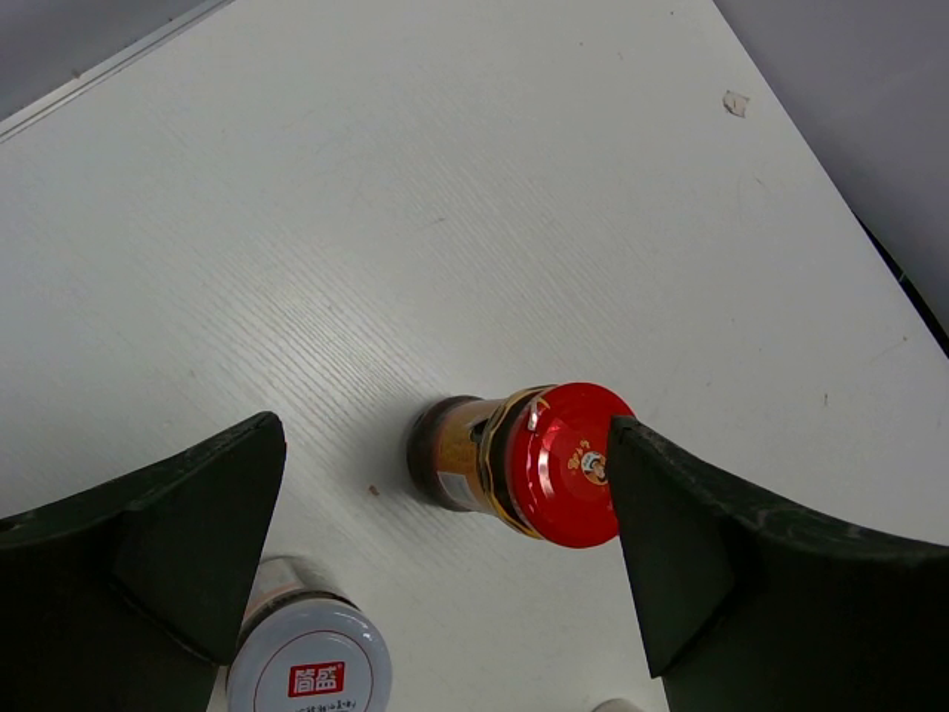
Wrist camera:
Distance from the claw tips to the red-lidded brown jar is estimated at 3.0 inches.
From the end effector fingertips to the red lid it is 3.4 inches.
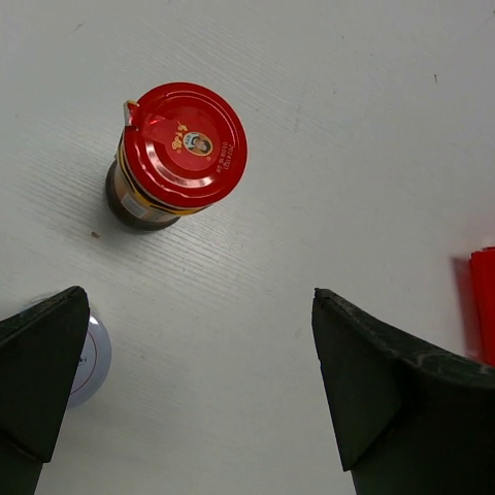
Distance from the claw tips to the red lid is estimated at 3.7 inches.
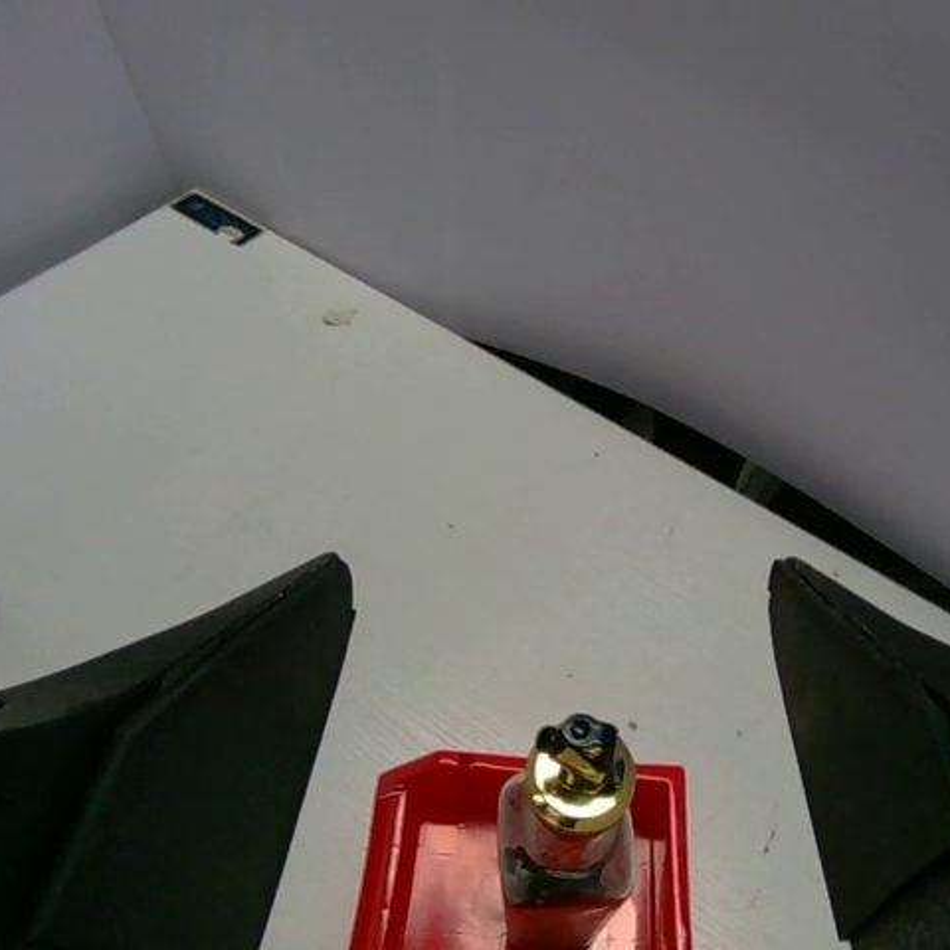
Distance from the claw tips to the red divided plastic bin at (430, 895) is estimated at 15.3 inches.
